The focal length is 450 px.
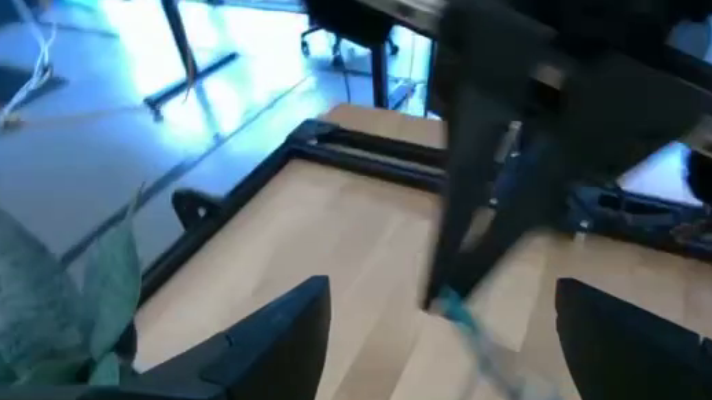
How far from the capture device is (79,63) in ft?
11.27

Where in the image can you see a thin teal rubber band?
[494,381]

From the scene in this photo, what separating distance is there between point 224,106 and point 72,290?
8.506 ft

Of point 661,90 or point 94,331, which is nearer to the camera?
point 661,90

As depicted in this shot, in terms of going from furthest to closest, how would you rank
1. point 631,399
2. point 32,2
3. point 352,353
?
point 32,2 > point 352,353 > point 631,399

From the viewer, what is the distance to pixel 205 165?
2288 millimetres

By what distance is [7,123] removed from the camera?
9.217 ft

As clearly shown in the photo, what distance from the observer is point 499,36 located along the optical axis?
116mm

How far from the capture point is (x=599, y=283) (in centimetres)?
45.6

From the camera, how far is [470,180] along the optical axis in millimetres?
122

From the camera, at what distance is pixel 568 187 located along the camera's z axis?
11.8 cm

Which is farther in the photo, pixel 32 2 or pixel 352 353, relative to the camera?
pixel 32 2

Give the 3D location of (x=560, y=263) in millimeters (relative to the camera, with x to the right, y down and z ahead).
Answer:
(231, 71, 483)

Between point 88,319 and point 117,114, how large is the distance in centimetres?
284.2

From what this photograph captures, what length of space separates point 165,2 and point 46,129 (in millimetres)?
1020

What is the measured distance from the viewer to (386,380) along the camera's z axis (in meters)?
0.40

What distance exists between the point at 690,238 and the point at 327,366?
417 mm

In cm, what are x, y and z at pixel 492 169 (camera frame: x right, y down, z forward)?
(3.8, -0.8, 12.0)
